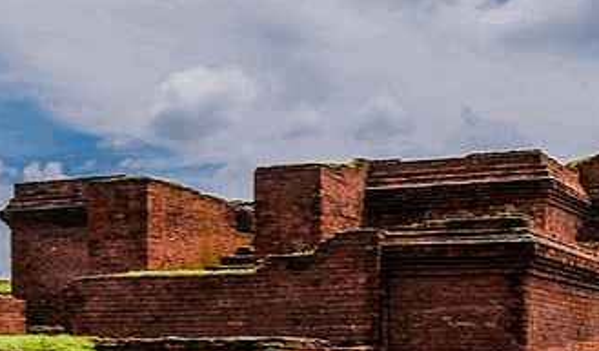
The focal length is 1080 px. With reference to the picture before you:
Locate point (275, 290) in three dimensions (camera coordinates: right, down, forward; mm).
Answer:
(-215, 1030, 9664)

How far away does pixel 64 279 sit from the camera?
14.2 meters

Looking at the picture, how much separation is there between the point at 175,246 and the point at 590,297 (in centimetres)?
511

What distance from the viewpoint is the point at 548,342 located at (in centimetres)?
951

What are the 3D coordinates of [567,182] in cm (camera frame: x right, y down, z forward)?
(318, 11, 1345)

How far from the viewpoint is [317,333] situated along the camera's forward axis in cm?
943

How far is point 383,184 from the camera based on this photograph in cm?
1309

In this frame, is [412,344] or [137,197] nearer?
[412,344]

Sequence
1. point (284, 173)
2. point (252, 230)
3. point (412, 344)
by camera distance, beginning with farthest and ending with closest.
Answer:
point (252, 230), point (284, 173), point (412, 344)

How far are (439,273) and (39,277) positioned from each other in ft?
22.9

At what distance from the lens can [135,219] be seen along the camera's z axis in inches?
506

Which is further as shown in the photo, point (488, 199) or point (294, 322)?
point (488, 199)

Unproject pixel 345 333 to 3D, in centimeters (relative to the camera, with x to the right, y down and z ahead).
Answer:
(39, 137, 931)

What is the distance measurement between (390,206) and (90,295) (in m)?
4.18

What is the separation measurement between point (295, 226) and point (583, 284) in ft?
10.3

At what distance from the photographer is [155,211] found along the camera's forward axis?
13.0m

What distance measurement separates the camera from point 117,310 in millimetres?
10213

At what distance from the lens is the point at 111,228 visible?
1289 centimetres

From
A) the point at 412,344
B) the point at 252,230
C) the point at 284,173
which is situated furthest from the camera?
the point at 252,230

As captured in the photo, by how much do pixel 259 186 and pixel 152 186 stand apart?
160 cm

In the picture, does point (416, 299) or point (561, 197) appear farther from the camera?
point (561, 197)

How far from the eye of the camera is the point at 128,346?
26.4 ft

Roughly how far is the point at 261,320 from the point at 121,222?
3.74 meters
